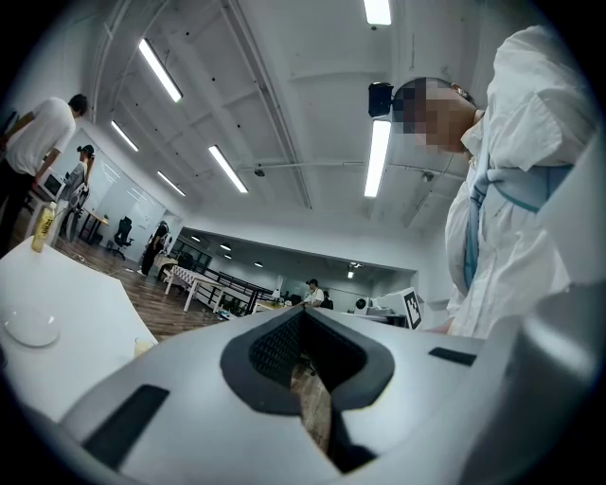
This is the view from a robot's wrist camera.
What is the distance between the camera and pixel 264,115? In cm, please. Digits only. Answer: 190.7
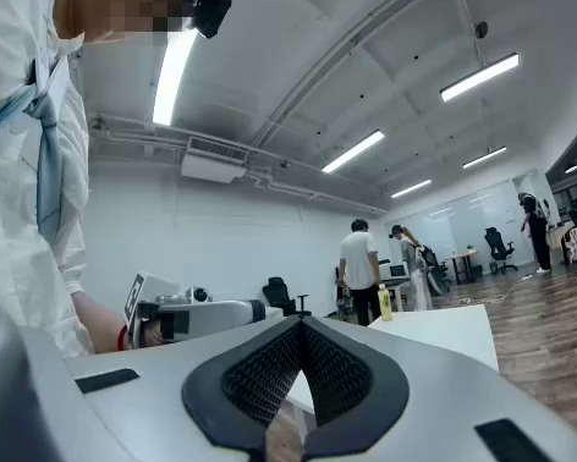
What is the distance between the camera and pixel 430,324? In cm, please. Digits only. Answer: 65.2
